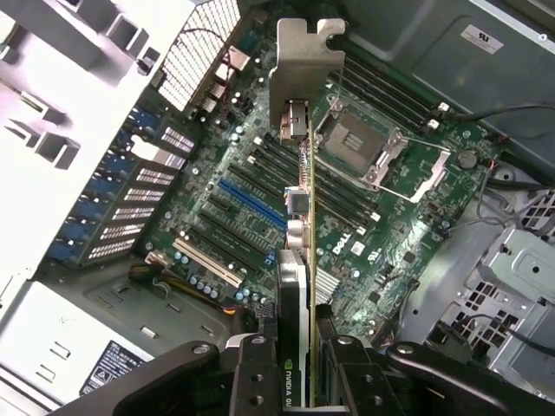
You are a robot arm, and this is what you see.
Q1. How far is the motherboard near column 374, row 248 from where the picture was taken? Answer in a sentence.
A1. The motherboard near column 374, row 248 is at a depth of 377 millimetres.

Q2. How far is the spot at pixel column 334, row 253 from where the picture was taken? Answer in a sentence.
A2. The spot at pixel column 334, row 253 is at a depth of 379 millimetres.

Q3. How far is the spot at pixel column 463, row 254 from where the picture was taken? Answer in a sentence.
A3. The spot at pixel column 463, row 254 is at a depth of 388 millimetres.

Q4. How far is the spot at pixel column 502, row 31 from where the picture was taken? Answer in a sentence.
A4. The spot at pixel column 502, row 31 is at a depth of 239 millimetres.

